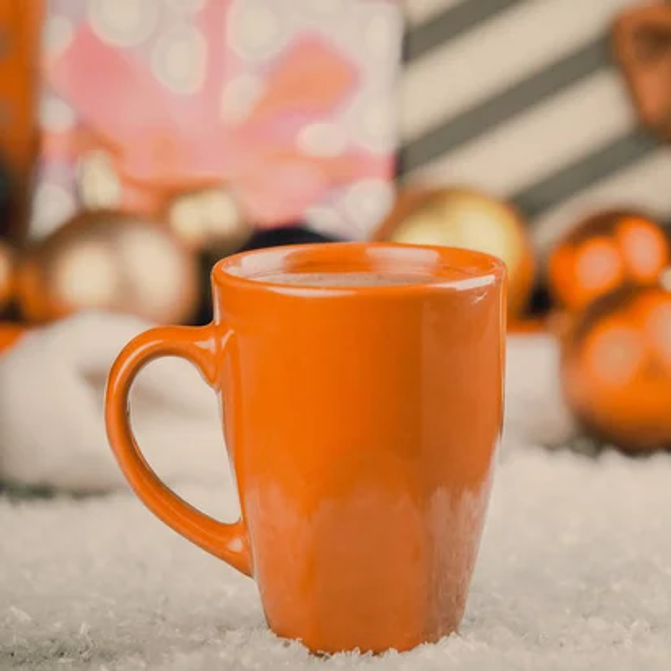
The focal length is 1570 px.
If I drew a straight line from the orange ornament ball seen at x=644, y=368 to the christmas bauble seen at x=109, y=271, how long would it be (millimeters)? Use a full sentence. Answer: The Euclidean distance from the orange ornament ball seen at x=644, y=368 to the christmas bauble seen at x=109, y=271 measures 264 millimeters.
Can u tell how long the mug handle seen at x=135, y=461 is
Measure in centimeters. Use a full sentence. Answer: The actual length of the mug handle seen at x=135, y=461 is close to 6.5 centimeters.
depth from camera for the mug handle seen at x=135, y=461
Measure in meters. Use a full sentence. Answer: From where the picture was taken, the mug handle seen at x=135, y=461 is about 0.402 meters away.
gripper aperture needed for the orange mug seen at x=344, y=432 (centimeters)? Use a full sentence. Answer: In reality, the orange mug seen at x=344, y=432 is 9.8 centimeters wide.
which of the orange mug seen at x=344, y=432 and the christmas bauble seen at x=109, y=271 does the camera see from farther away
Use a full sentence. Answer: Comparing how far the orange mug seen at x=344, y=432 and the christmas bauble seen at x=109, y=271 are from the camera, the farther is the christmas bauble.
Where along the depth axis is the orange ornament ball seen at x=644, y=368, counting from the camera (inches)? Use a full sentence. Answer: From the lens, the orange ornament ball seen at x=644, y=368 is about 22.8 inches away.
